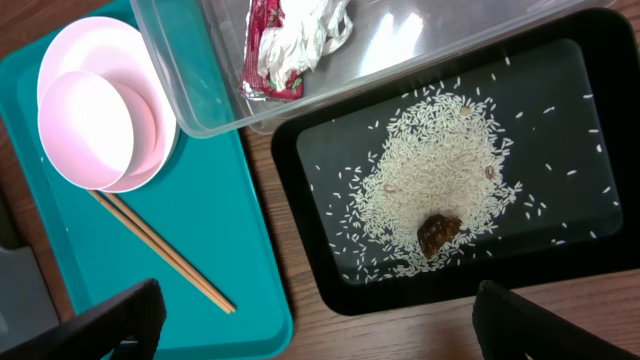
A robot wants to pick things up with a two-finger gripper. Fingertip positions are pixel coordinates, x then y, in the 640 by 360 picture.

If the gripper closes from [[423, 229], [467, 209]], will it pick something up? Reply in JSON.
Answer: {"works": false, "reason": "finger_hits_object"}

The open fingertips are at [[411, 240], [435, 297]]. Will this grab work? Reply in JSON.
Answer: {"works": false, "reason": "slips"}

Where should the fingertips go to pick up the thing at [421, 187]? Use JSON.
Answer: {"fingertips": [[402, 207], [441, 267]]}

